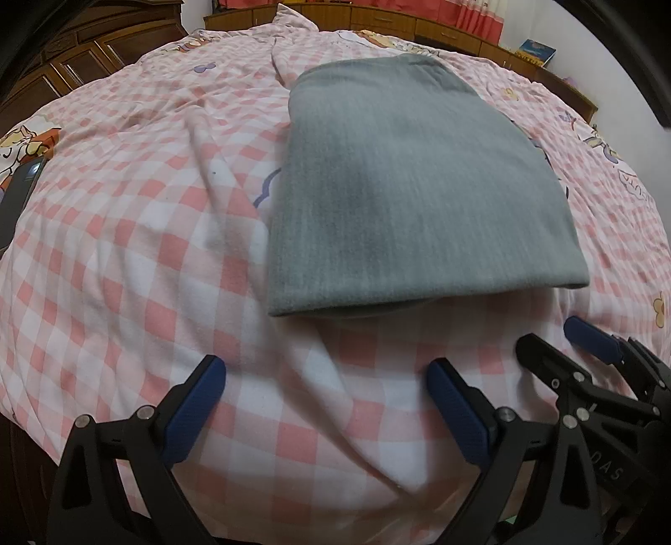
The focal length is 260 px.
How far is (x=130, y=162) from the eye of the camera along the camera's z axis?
15.0cm

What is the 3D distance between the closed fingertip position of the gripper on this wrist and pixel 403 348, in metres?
0.04

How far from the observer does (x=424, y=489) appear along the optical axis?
0.239 feet

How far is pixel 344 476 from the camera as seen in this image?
79 millimetres

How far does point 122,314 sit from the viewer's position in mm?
101

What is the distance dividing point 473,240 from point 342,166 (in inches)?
2.29

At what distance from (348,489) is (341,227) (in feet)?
0.33

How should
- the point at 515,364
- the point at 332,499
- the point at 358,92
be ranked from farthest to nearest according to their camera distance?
1. the point at 358,92
2. the point at 515,364
3. the point at 332,499

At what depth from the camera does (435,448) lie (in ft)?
0.26

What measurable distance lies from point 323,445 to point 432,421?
45 mm

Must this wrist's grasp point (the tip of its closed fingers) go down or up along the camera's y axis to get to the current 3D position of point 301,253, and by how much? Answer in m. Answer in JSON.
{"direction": "up", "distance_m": 0.046}

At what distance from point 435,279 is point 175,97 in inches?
15.19

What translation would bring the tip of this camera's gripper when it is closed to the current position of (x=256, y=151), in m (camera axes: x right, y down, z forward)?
(-0.043, -0.121, 0.013)

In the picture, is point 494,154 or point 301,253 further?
point 494,154

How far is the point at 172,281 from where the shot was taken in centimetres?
10.4

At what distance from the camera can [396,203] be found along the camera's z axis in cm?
8.7

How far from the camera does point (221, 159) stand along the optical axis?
0.429 ft

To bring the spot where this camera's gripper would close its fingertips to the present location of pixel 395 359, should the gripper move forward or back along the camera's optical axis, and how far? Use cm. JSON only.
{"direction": "back", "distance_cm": 3.0}

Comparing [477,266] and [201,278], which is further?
[201,278]

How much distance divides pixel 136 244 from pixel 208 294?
0.176 feet

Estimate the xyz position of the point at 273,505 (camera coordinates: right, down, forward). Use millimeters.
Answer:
(-21, 89, 75)

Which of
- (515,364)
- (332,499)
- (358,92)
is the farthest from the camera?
(358,92)

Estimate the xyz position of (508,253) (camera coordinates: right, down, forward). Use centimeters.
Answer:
(7.1, -1.3, 8.0)

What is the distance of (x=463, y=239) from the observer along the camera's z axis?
0.266 feet

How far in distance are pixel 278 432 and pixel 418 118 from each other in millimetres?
170

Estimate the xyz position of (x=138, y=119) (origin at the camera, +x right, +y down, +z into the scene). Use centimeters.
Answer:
(-24.7, -22.2, 21.9)

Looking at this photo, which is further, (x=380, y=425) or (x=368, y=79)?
(x=368, y=79)
